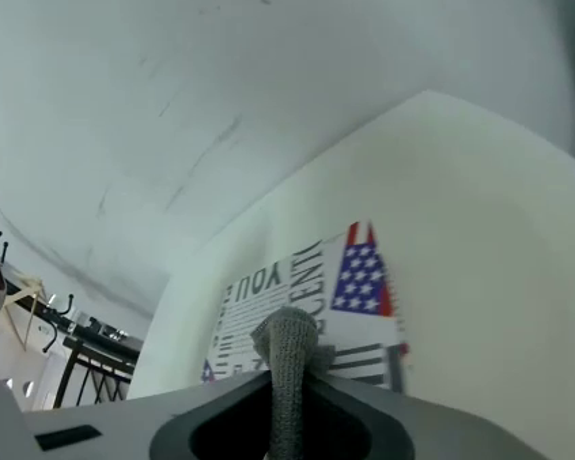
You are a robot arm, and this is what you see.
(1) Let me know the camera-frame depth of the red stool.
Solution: Not in this picture
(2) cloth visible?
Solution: Yes
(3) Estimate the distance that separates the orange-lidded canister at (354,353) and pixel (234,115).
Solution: No orange-lidded canister in view
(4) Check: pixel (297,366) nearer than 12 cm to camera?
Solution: Yes
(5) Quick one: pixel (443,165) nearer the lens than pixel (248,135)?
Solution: Yes
